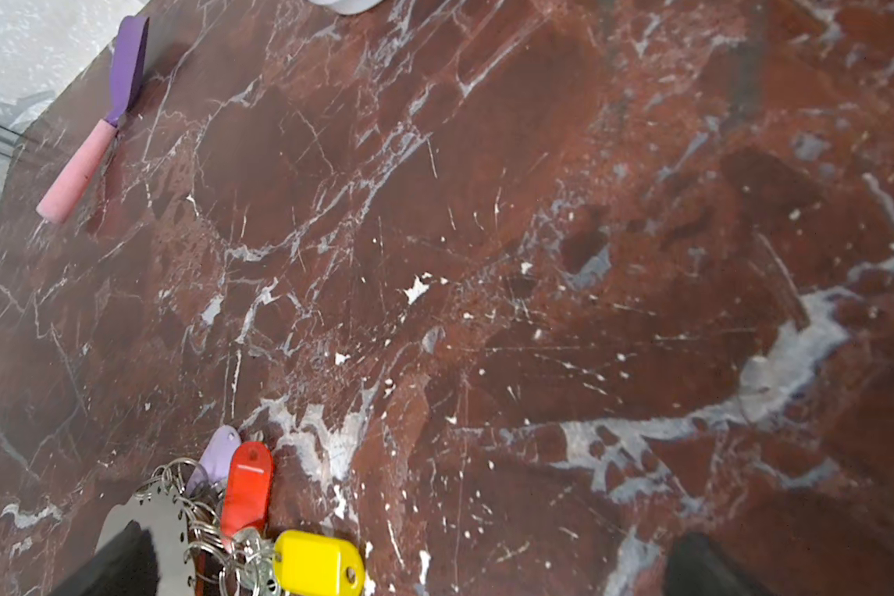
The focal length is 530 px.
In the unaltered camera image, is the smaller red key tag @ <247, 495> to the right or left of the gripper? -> left
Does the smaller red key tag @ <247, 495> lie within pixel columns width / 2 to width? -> no
